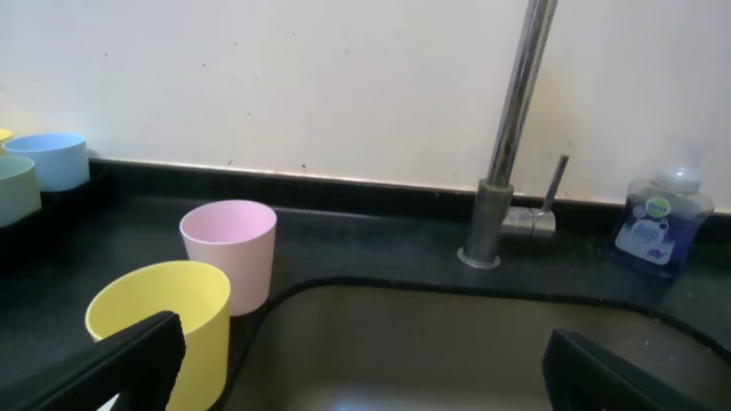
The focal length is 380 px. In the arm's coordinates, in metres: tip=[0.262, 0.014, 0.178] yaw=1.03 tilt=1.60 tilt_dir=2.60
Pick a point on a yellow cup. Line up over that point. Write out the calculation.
Yellow cup: at (203, 355)
Going straight down, the gripper lands: below the image
Gap right in the image ≈ -0.093 m
Gap up in the image ≈ 0.082 m
Image right, in the arm's axes = (cos(yaw), sin(yaw)) = (cos(1.03), sin(1.03)) = (0.515, 0.857)
Image up, in the arm's axes = (-sin(yaw), cos(yaw)) = (-0.857, 0.515)
Move = gap right × image right + gap up × image up = -0.093 × (0.515, 0.857) + 0.082 × (-0.857, 0.515) = (-0.118, -0.037) m
Target = tip + move = (0.262, 0.014) + (-0.118, -0.037) = (0.144, -0.023) m
Distance to move = √((-0.118)² + (-0.037)²) = 0.124 m
Lined up before the move (within 0.02 m)? 0.124 ≥ 0.02, so no
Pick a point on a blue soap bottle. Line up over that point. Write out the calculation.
Blue soap bottle: at (663, 223)
Going straight down, the gripper lands: below the image
Gap right in the image ≈ 0.326 m
Gap up in the image ≈ 0.284 m
Image right, in the arm's axes = (cos(yaw), sin(yaw)) = (cos(1.03), sin(1.03)) = (0.515, 0.857)
Image up, in the arm's axes = (-sin(yaw), cos(yaw)) = (-0.857, 0.515)
Move = gap right × image right + gap up × image up = 0.326 × (0.515, 0.857) + 0.284 × (-0.857, 0.515) = (-0.075, 0.426) m
Target = tip + move = (0.262, 0.014) + (-0.075, 0.426) = (0.187, 0.440) m
Distance to move = √((-0.075)² + 0.426²) = 0.433 m
Lined up before the move (within 0.02 m)? 0.433 ≥ 0.02, so no
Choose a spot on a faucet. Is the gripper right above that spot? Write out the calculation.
Faucet: at (514, 150)
Going straight down, the gripper lands: below the image
Gap right in the image ≈ 0.152 m
Gap up in the image ≈ 0.297 m
Image right, in the arm's axes = (cos(yaw), sin(yaw)) = (cos(1.03), sin(1.03)) = (0.515, 0.857)
Image up, in the arm's axes = (-sin(yaw), cos(yaw)) = (-0.857, 0.515)
Move = gap right × image right + gap up × image up = 0.152 × (0.515, 0.857) + 0.297 × (-0.857, 0.515) = (-0.176, 0.283) m
Target = tip + move = (0.262, 0.014) + (-0.176, 0.283) = (0.086, 0.297) m
Distance to move = √((-0.176)² + 0.283²) = 0.333 m
Lined up (within 0.02 m)? 0.333 ≥ 0.02, so no
